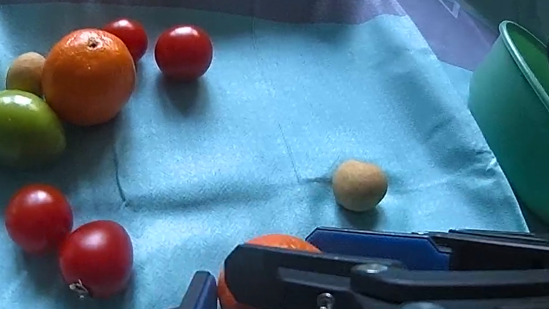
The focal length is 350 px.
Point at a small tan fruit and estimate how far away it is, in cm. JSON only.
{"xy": [358, 185], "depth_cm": 16.1}
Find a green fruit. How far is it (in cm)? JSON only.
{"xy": [16, 128], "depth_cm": 10.7}
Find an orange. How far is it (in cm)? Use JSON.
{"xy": [89, 69], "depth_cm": 12.1}
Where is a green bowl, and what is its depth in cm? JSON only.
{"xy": [513, 100], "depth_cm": 20.4}
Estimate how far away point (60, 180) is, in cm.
12.9
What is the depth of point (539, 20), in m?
0.49
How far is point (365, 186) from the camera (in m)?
0.16
